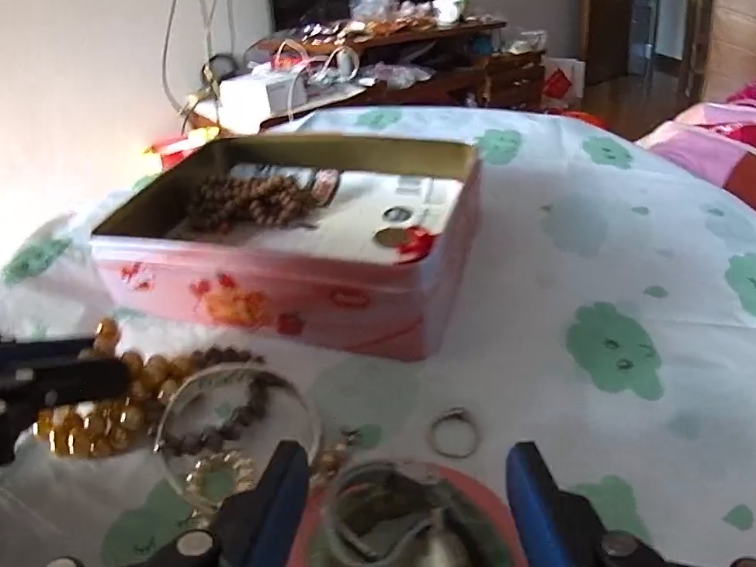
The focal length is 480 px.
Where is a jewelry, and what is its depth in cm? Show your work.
Location: (460, 416)
Opposite edges: (430, 447), (476, 424)
Span in the image = √((476 - 430)² + (447 - 424)²) = 51 px
Actual span ≈ 2.0 cm
Depth = focal length · actual span / span in the image = 480 · 2.0 / 51 = 18.8 cm
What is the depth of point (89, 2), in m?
0.91
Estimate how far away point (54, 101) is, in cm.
101.3
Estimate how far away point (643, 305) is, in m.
0.22
